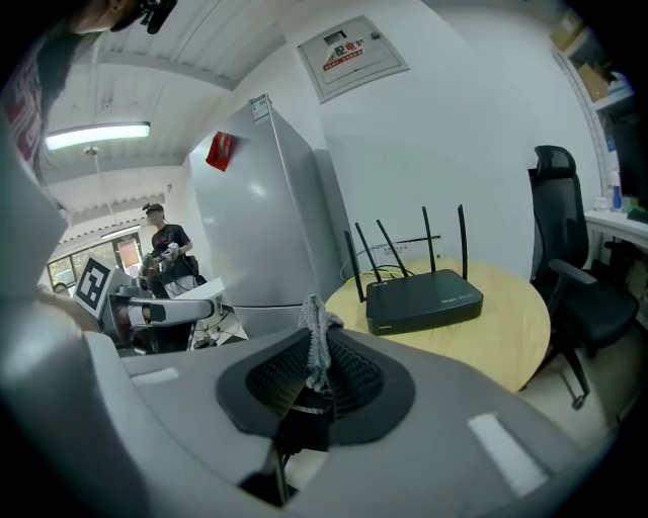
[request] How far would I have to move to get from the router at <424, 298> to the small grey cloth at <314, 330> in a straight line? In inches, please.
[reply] 11.0 inches
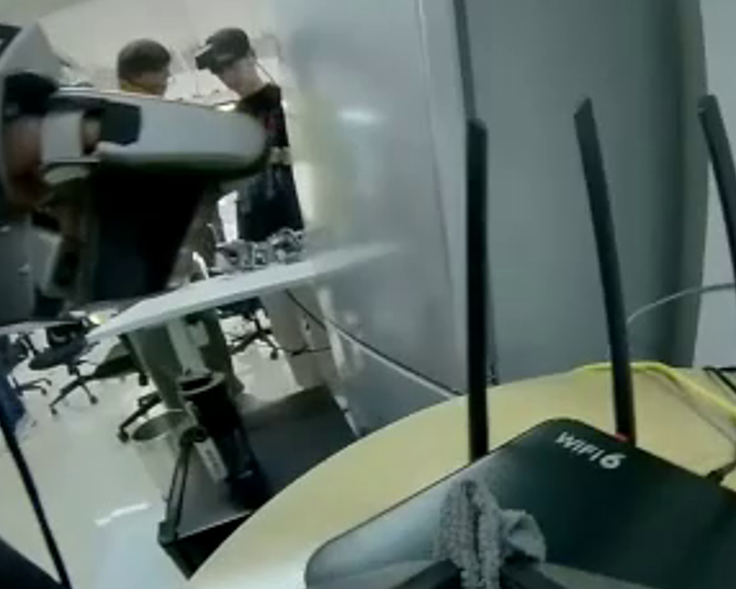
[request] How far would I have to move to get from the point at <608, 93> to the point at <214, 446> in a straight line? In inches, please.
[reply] 31.0 inches
